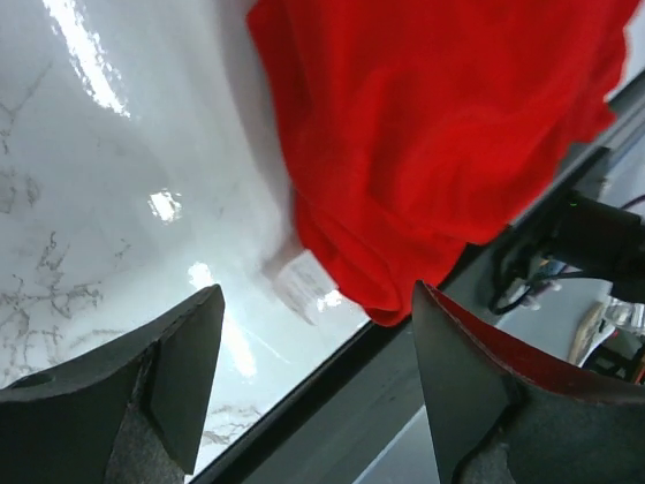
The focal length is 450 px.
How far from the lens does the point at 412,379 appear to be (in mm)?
351

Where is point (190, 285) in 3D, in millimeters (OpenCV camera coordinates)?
(-51, 17, 174)

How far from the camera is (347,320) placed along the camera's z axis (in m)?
0.262

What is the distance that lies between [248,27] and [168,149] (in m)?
0.048

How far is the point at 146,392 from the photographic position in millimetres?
85

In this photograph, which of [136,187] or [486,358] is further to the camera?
[136,187]

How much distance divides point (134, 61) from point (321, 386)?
21.1 cm

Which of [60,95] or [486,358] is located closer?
[486,358]

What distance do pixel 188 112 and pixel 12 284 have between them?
0.074 m

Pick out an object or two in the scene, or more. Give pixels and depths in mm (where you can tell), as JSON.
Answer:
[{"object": "small white label", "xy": [304, 284], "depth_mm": 206}, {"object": "red cloth", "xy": [440, 111]}]

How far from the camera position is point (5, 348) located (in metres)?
0.136

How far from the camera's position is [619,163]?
1.692 feet

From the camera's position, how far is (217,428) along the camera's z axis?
0.220 meters

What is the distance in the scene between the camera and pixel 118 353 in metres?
0.089

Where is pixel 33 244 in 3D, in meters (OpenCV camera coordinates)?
(-0.084, 0.001, 0.130)

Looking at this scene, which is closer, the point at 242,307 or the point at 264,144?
the point at 264,144

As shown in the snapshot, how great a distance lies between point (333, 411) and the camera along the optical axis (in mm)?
289

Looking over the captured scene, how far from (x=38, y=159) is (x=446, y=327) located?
117 mm
